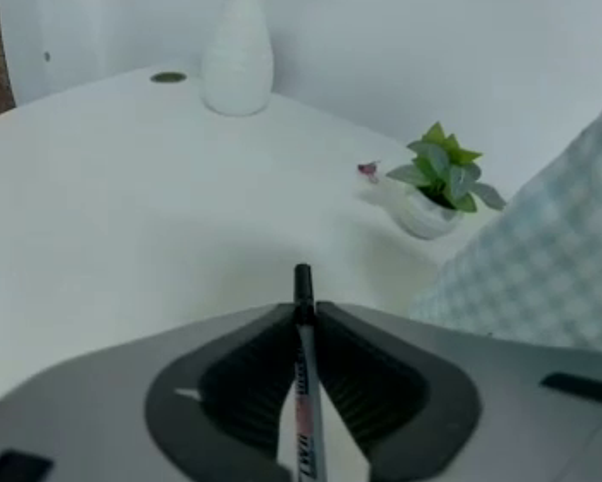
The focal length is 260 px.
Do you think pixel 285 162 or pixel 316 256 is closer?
pixel 316 256

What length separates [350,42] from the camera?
425mm

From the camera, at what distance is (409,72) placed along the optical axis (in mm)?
436

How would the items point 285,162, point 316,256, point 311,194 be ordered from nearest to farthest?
point 316,256, point 311,194, point 285,162

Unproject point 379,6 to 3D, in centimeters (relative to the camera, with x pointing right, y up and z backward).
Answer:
(15.7, 44.7, -35.8)

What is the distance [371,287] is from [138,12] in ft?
2.880

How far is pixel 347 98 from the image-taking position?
516mm

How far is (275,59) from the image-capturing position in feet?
1.625

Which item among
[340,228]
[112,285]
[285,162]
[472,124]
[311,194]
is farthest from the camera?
[472,124]

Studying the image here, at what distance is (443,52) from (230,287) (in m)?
0.560

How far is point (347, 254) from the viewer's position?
0.205m

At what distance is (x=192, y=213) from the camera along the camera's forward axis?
202 mm

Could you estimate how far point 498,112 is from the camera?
1.411 feet

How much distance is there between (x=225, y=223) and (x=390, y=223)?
5.84 inches

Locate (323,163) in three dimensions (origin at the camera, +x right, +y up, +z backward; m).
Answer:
(0.026, 0.087, -0.284)

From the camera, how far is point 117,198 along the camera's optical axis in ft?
0.637

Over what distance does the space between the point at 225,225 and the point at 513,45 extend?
2.002ft

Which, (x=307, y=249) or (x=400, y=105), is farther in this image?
(x=400, y=105)

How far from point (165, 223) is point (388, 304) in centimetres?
17.6

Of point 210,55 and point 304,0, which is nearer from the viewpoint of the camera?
point 210,55

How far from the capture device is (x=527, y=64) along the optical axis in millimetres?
339

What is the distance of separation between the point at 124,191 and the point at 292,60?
1.583ft

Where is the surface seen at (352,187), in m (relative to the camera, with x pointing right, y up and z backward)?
(0.054, 0.055, -0.264)
